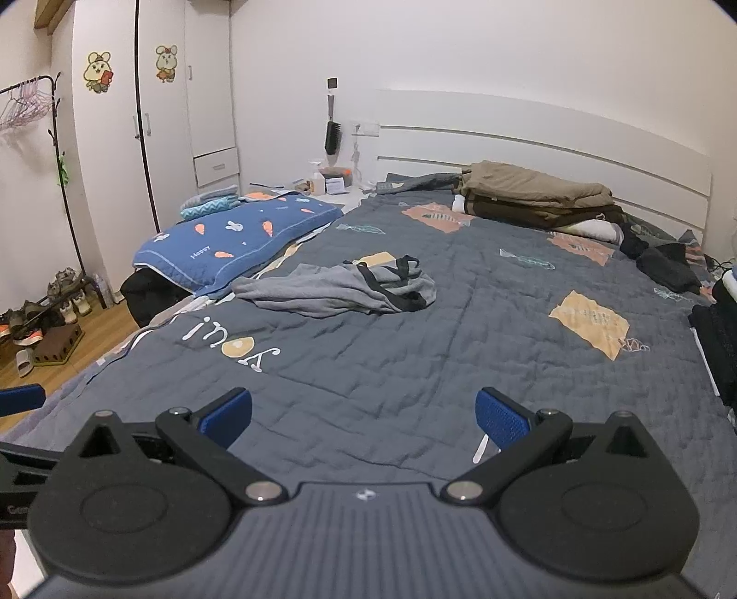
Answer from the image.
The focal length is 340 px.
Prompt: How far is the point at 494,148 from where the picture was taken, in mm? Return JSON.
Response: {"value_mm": 1396}

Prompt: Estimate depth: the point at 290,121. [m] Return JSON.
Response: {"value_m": 1.895}

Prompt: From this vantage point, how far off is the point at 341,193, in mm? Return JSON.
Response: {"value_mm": 1788}

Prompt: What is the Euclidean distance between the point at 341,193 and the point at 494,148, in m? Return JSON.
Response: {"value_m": 0.839}

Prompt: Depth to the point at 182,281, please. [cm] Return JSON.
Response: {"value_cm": 85.3}

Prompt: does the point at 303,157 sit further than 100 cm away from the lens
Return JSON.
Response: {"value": true}

